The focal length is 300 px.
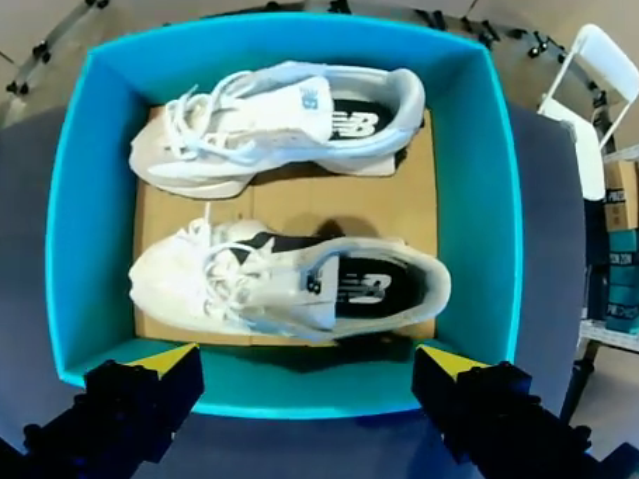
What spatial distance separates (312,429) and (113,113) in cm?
42.0

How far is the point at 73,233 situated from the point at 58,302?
0.200 ft

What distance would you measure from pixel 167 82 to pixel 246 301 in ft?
0.81

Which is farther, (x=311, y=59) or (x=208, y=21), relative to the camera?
(x=311, y=59)

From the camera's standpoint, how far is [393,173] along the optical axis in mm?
320

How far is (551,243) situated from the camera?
1.126 feet

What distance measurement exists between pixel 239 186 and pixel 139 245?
139mm

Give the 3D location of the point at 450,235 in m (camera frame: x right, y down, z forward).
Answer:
(0.140, -0.005, 0.295)

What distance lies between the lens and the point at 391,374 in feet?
0.74

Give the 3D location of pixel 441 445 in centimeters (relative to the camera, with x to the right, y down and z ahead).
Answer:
(17.5, 28.9, 31.6)

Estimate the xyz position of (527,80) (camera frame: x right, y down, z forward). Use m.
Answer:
(1.243, -0.941, 1.243)

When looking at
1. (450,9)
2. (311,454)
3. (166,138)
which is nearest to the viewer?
(166,138)

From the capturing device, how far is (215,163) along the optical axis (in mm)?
242

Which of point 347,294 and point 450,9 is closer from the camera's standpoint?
point 347,294

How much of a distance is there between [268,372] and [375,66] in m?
0.30

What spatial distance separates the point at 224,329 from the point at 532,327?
407 mm

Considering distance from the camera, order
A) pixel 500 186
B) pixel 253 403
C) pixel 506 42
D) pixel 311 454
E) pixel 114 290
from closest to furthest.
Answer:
pixel 253 403 → pixel 500 186 → pixel 114 290 → pixel 311 454 → pixel 506 42

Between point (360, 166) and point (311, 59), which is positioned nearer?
point (311, 59)

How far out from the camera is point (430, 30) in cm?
19.4

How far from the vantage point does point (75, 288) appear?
7.40 inches

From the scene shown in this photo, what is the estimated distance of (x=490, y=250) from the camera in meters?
0.22

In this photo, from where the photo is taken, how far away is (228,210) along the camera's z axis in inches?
11.94

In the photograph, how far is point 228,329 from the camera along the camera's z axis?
0.714 ft
